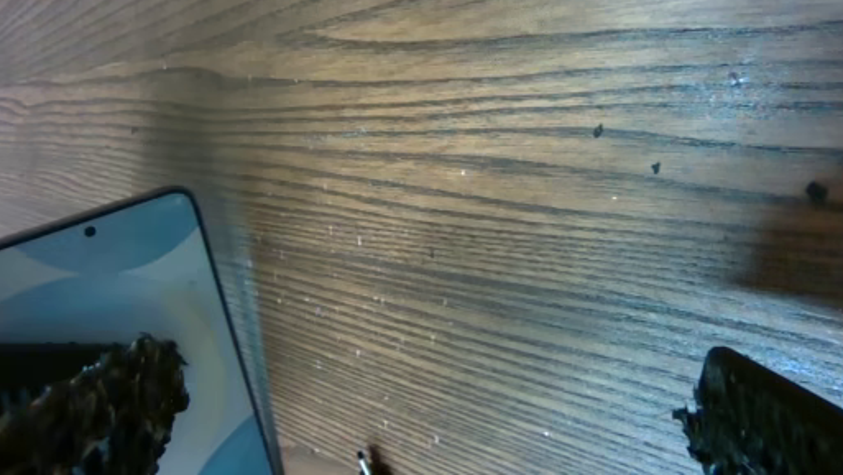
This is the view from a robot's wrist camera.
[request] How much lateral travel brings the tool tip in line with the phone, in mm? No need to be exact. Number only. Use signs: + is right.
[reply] -108
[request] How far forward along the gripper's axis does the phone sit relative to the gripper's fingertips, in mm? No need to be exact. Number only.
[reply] 67
